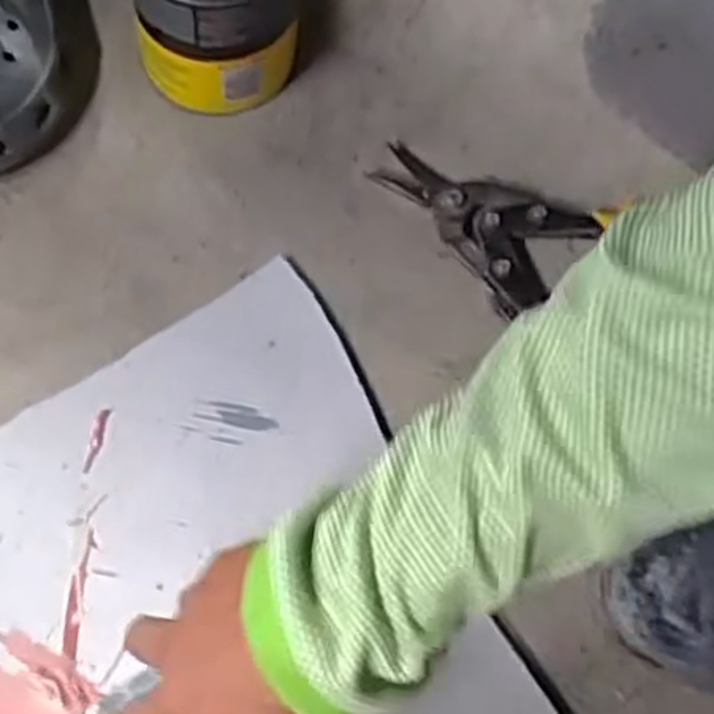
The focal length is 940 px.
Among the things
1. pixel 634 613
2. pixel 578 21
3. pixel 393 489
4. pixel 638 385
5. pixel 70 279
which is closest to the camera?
pixel 638 385

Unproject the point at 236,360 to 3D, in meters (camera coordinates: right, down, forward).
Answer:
(-0.072, 0.001, 0.560)

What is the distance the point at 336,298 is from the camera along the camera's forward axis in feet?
1.91

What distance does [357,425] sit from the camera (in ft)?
1.84

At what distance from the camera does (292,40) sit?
1.915ft

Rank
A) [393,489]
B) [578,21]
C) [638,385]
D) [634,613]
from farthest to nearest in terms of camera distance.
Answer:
1. [578,21]
2. [634,613]
3. [393,489]
4. [638,385]

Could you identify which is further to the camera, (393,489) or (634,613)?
(634,613)

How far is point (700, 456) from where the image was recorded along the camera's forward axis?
13.49 inches

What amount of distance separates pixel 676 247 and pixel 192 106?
38.3 cm

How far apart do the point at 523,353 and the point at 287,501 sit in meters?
0.23

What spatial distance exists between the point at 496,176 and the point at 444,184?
0.146ft

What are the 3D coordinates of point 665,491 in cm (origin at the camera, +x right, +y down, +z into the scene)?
(10.7, 4.6, 35.1)

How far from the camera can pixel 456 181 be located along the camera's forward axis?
2.054ft

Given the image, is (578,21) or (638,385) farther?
(578,21)

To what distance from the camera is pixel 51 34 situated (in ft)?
1.92

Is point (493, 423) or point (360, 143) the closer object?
point (493, 423)

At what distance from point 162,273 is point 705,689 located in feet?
1.26

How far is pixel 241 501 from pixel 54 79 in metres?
0.30

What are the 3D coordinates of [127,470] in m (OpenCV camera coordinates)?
(-0.131, 0.064, 0.535)

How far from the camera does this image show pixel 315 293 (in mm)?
581

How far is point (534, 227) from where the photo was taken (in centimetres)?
59.7

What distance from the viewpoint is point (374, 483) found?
1.276ft

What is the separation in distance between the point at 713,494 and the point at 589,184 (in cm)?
32.1
